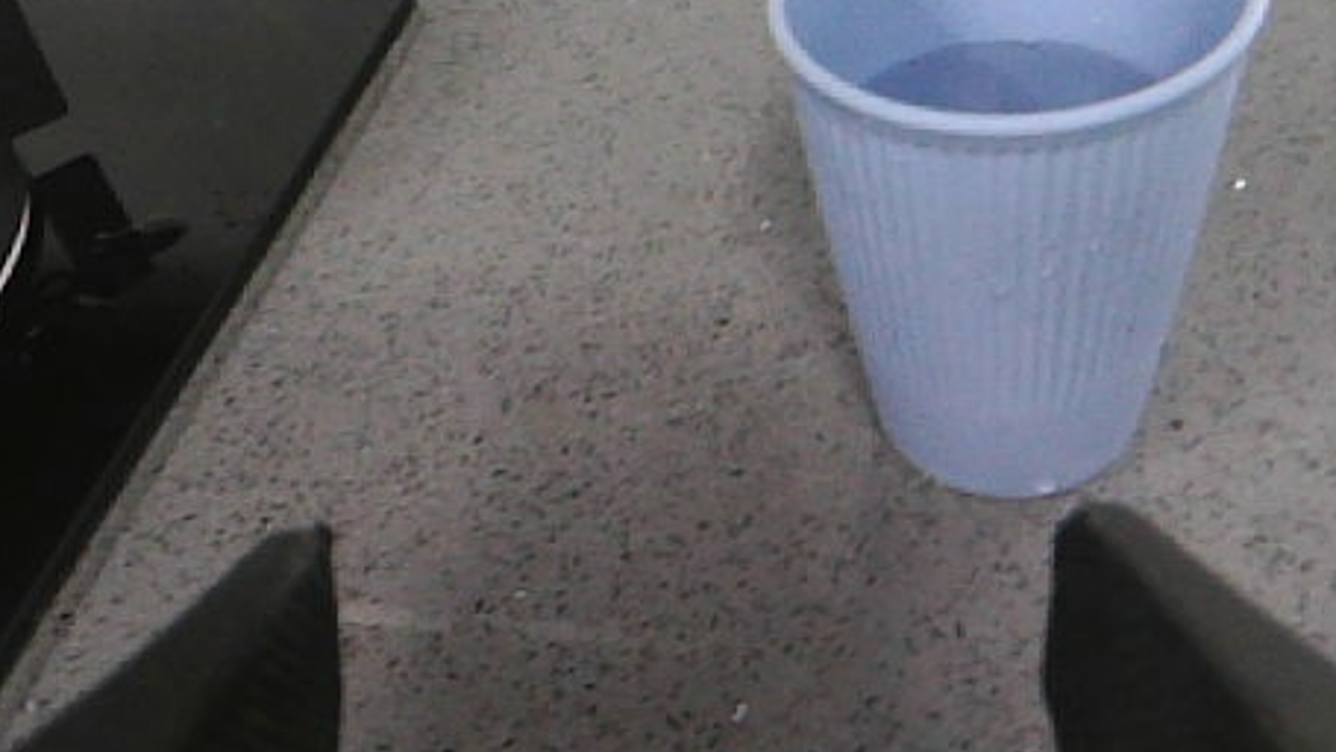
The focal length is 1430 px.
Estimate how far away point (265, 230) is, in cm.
38.6
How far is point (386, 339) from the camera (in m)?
0.356
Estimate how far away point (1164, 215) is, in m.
0.238
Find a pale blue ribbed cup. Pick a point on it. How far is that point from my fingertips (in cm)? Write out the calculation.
Where the fingertips would meet: at (709, 621), depth ≈ 11.7 cm
Pale blue ribbed cup: at (1020, 171), depth ≈ 22.1 cm
Ahead = object depth − fingertip depth = 22.1 − 11.7 = 10.4 cm
Right of the fingertips ≈ 4.8 cm
Down from the fingertips ≈ -4.1 cm
Straight-line distance = √(ahead² + right² + down²) = √(10.4² + 4.8² + (-4.1)²) = 12.2 cm
